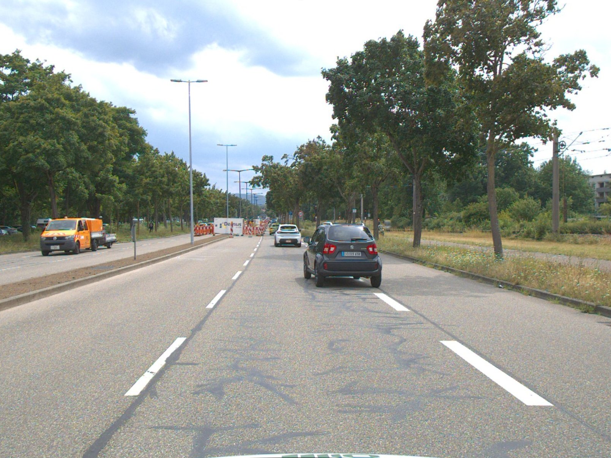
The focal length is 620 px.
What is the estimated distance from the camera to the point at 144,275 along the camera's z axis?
17890 millimetres

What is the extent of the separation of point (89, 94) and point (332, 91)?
2360 cm

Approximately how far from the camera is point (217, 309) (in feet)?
36.2

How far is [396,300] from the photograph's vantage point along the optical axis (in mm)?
12819

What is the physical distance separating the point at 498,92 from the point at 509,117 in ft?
4.34

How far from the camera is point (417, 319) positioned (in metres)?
10.1

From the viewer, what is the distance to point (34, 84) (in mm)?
44332

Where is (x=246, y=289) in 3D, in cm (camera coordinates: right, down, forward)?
(-138, 136, 1451)

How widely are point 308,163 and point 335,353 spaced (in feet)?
190

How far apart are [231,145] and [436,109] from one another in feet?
154

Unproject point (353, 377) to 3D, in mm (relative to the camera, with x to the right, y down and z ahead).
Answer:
(487, 1432, 6252)

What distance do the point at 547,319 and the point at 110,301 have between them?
26.5 feet

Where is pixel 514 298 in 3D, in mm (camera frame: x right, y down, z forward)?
(4480, 1423, 13286)

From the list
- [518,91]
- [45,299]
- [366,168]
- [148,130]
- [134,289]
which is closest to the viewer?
[45,299]

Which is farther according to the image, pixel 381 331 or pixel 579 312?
pixel 579 312

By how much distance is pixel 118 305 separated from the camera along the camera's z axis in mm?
11443

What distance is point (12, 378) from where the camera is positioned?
597 centimetres

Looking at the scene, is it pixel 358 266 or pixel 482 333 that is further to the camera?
pixel 358 266

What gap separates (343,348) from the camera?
7.76m

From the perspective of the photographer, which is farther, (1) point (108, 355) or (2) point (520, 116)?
(2) point (520, 116)

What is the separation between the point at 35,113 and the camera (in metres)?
42.9

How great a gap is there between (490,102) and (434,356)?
1528 centimetres

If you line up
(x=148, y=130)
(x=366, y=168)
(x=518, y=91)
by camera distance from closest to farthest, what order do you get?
(x=518, y=91) < (x=366, y=168) < (x=148, y=130)
